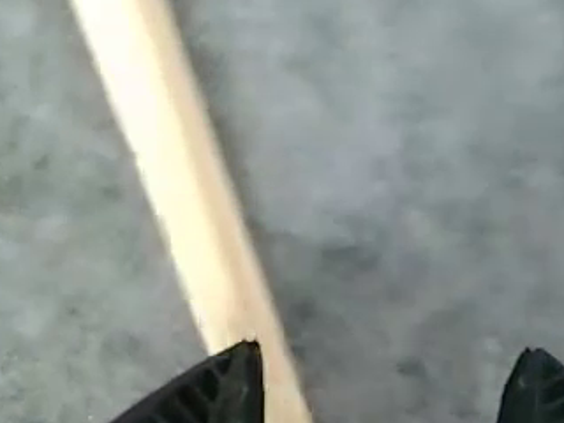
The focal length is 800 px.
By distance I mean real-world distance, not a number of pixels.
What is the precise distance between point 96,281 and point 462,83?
0.231 feet

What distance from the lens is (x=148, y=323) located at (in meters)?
0.139

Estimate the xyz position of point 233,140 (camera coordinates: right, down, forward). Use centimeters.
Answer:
(-0.8, -1.2, 13.4)

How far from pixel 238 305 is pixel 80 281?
0.027 metres

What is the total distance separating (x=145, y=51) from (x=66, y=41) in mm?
12

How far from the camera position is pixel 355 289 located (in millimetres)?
144

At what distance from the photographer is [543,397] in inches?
4.55

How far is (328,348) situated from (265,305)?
1.5 cm

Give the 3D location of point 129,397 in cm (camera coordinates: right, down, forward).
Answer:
(-2.7, 3.3, 14.1)

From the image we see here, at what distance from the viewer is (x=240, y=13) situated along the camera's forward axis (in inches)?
4.98

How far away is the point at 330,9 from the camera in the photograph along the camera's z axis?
12.8 centimetres

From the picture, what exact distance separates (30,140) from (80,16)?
21 mm

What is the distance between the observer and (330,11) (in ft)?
0.419

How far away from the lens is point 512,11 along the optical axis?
131mm

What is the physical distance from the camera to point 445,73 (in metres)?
0.133

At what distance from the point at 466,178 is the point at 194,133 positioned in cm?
4.8

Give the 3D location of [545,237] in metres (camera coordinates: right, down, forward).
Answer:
(0.048, 0.005, 0.145)

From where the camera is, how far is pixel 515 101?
13.6 cm
